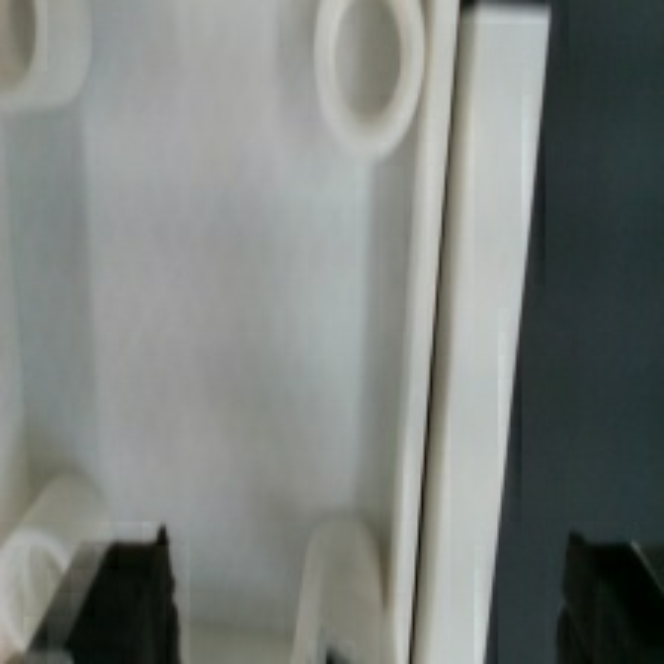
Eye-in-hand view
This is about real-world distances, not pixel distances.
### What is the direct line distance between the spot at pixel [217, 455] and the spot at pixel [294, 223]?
65 mm.

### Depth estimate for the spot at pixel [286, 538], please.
201 mm.

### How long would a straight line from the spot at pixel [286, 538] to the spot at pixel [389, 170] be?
97 mm.

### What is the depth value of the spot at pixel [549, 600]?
205 mm.

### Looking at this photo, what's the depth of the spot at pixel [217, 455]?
197 mm.

